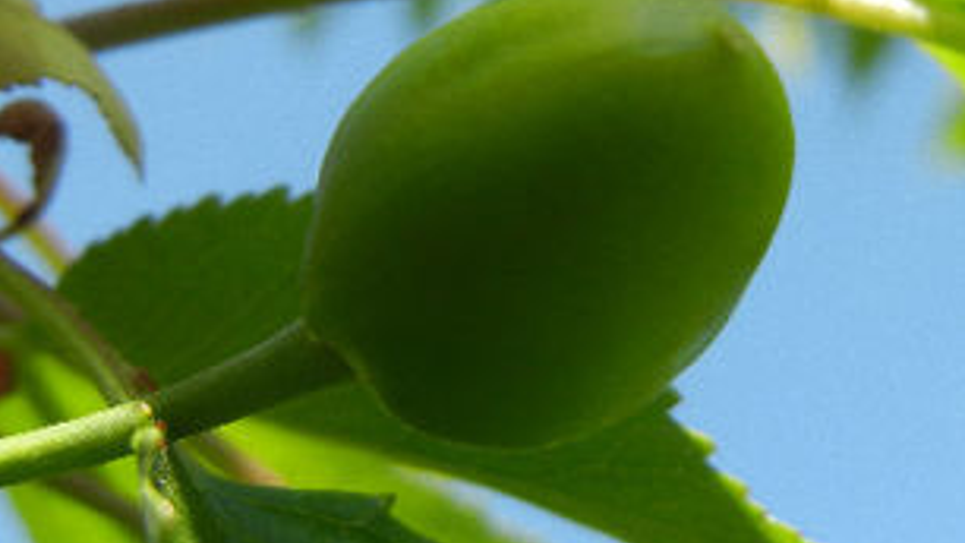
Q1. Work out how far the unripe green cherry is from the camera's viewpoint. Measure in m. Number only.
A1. 0.078

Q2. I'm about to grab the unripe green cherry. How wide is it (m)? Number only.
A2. 0.011

